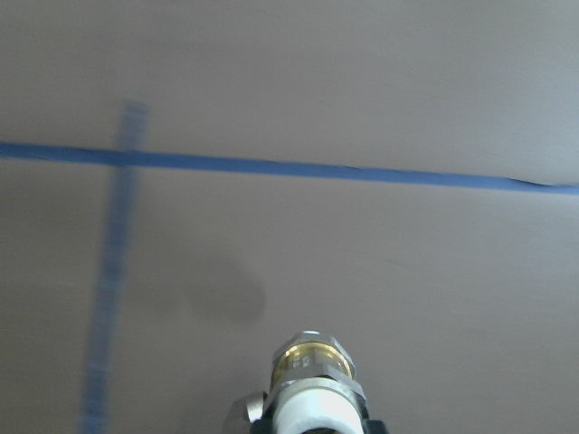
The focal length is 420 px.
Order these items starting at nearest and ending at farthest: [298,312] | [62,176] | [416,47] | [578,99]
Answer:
1. [62,176]
2. [298,312]
3. [416,47]
4. [578,99]

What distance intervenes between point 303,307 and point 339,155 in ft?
0.360

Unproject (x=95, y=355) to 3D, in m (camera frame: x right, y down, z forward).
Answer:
(-0.120, 0.084, 0.260)

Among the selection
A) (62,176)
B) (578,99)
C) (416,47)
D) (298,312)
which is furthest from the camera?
(578,99)

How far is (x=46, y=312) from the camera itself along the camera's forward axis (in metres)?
0.254

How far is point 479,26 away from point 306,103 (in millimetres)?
154

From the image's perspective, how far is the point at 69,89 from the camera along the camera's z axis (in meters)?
0.257

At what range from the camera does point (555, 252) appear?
13.25 inches

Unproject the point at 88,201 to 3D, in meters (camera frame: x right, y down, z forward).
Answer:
(-0.124, -0.011, 0.259)

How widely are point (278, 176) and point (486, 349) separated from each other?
0.678 ft

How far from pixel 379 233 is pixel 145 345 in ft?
0.574

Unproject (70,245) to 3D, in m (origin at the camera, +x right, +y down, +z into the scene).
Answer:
(-0.134, 0.016, 0.257)

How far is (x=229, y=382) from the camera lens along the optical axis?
0.278 m

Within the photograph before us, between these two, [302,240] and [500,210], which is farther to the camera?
[500,210]

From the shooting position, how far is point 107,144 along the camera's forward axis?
0.860ft

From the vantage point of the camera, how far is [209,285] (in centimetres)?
27.6

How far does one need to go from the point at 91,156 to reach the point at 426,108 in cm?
23.4

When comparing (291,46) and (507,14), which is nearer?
(291,46)

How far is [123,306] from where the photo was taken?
26.4 centimetres

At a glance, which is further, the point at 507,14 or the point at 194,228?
the point at 507,14

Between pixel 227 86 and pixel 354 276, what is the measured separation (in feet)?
0.514

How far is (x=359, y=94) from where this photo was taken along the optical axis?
11.84 inches

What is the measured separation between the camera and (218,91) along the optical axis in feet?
0.913
